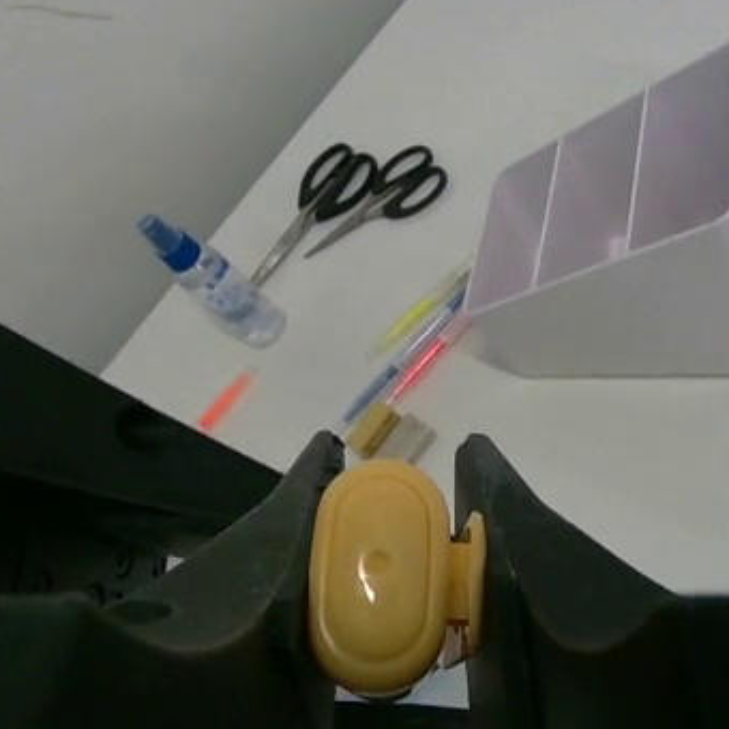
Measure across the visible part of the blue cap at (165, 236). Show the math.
Actual span ≈ 4.0 cm
Opposite edges: (146, 216), (194, 265)
Apparent span = √((194 - 146)² + (265 - 216)²) = 69 px
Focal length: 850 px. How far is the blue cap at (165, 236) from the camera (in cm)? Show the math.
Distance = focal length · actual span / apparent span = 850 · 4.0 / 69 = 49.3 cm
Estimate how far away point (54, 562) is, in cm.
14.8
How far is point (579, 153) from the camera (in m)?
0.431
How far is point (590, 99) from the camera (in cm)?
56.0
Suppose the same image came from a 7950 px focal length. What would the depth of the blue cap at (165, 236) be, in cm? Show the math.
Distance = focal length · actual span / apparent span = 7950 · 4.0 / 69 = 460.9 cm
